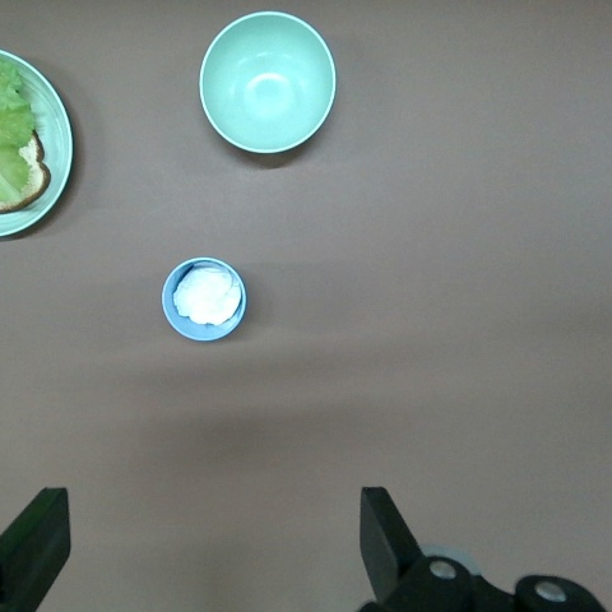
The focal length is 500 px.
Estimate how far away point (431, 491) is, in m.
0.589
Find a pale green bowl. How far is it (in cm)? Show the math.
Location: (267, 79)
Edges: (199, 82), (334, 82)
Size in the image = 334 − 199 = 135 px
Real size ≈ 13.5 cm
Distance = focal length × real size ÷ size in the image = 500 × 13.5 ÷ 135 = 50.0 cm
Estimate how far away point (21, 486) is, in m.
0.603
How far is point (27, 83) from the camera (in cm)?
52.9
